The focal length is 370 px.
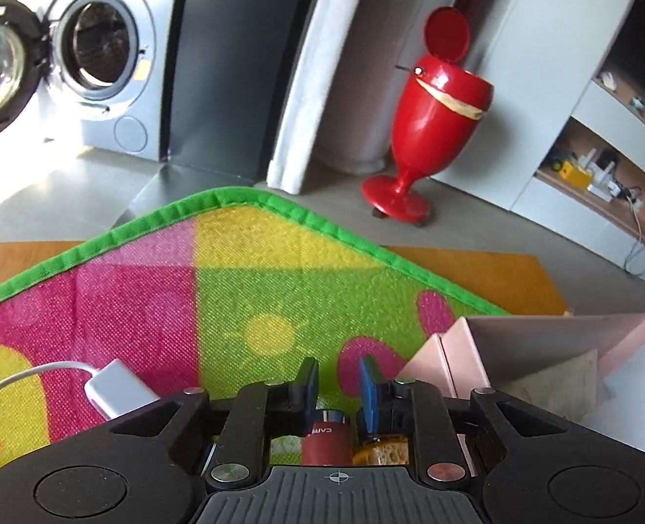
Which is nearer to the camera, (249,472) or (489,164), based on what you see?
(249,472)

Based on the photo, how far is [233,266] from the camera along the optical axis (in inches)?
7.83

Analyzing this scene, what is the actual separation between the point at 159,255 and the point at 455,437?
0.567 ft

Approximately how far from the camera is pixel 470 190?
1.54m

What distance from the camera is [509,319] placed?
0.14 meters

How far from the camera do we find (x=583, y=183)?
1.51 m

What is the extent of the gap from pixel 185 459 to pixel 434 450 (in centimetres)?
5.4

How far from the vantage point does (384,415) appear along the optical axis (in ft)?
0.32

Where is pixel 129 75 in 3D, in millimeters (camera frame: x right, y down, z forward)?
(-594, -576, 904)

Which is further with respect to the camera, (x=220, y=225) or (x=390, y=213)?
(x=390, y=213)

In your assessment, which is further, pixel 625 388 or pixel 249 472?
pixel 625 388

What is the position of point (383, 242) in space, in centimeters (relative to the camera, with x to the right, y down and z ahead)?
(18.9, -6.1, 113.7)

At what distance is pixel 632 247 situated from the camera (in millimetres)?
1530

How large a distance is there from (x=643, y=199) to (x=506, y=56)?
1.44m

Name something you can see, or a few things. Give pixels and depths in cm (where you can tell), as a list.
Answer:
- colorful mat (219,297): 18.4 cm
- small red tube (328,437)
- pink box (640,361): 18.7 cm

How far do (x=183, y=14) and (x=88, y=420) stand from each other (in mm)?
1032

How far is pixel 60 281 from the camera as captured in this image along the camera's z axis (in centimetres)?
15.9

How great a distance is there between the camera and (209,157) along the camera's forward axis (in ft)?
3.64
